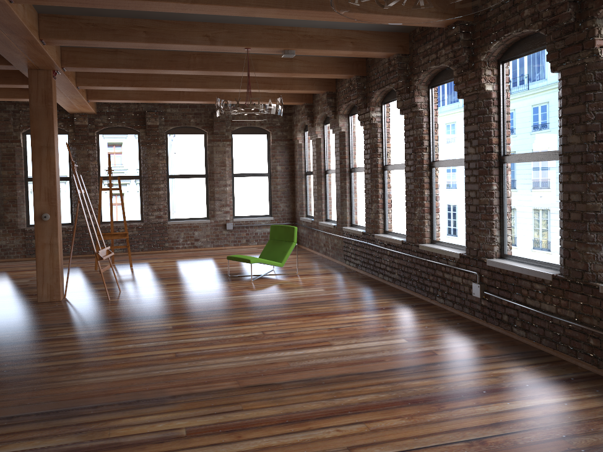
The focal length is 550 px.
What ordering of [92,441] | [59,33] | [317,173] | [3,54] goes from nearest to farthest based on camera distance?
1. [92,441]
2. [59,33]
3. [3,54]
4. [317,173]

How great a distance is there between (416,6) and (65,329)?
5.04 m

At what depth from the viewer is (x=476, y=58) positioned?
5.50 meters

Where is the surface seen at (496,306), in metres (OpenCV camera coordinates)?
(1.94, 0.80, 5.49)

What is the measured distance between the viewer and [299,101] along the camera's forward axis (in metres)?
11.1

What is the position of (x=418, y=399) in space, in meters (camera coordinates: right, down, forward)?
(0.81, 1.20, 3.86)

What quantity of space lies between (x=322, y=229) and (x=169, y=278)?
3.43 meters

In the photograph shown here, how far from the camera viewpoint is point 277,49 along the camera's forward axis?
6507mm

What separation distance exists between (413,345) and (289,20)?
383 centimetres

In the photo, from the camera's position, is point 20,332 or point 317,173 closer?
point 20,332

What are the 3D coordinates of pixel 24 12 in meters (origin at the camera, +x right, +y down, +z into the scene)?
(-2.64, -2.03, 5.14)

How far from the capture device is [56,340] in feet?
18.3

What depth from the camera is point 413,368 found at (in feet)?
14.7

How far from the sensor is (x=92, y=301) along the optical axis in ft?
24.1

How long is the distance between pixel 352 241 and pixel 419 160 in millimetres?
2727

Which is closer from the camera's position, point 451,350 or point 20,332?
point 451,350

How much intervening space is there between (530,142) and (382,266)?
3.51 metres

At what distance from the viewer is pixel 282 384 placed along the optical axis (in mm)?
4198

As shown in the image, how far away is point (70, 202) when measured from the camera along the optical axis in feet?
39.4

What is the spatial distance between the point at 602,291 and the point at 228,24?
186 inches

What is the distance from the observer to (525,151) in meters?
5.21

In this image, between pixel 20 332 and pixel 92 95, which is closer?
pixel 20 332

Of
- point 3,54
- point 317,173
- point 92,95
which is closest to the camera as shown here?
point 3,54
